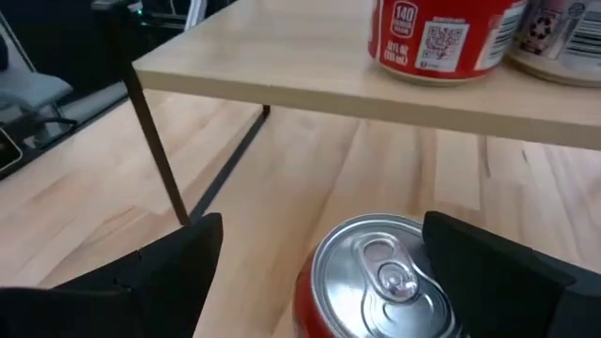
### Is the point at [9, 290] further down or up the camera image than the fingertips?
down

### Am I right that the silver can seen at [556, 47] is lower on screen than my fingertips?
no

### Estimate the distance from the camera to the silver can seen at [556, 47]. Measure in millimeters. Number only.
137

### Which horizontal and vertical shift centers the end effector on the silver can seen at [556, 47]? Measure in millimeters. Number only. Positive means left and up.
[-107, +60]

